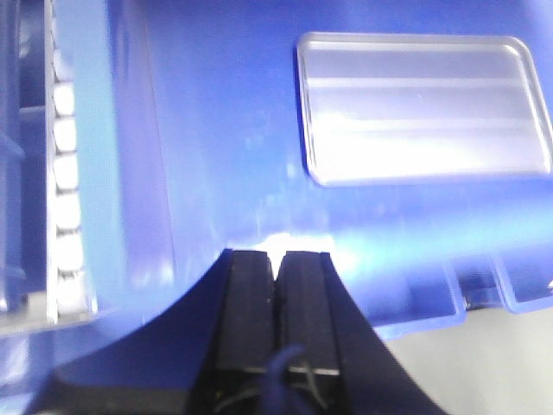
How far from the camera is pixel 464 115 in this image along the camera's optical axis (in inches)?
16.01

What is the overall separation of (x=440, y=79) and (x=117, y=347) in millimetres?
419

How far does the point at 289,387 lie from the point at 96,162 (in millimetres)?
156

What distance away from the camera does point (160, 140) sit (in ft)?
1.209

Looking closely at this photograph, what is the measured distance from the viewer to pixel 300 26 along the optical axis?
418 mm

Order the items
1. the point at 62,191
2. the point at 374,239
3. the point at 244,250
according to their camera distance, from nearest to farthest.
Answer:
the point at 244,250 → the point at 374,239 → the point at 62,191

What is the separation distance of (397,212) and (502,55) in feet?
0.690

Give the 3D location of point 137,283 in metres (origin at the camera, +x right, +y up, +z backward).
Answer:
(-0.060, -0.044, -0.201)

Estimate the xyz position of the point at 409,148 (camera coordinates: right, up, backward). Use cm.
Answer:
(13.0, 3.7, -38.9)

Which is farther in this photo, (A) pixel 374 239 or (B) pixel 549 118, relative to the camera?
(B) pixel 549 118

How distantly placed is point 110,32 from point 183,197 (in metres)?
0.164

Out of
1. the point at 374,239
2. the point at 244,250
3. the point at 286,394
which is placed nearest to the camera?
the point at 286,394

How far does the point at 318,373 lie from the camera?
0.072 meters

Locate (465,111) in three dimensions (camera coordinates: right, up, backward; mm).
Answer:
(189, 73, -408)

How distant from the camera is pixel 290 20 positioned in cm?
41.7

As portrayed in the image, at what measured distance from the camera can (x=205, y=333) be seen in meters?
0.075

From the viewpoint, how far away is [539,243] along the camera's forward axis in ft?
0.824

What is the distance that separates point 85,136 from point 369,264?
0.532ft

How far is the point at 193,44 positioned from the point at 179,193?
14.6 cm

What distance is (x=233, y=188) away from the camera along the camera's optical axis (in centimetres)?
36.4

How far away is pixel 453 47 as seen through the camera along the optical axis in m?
0.433

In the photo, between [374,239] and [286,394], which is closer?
[286,394]

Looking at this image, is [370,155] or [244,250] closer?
[244,250]
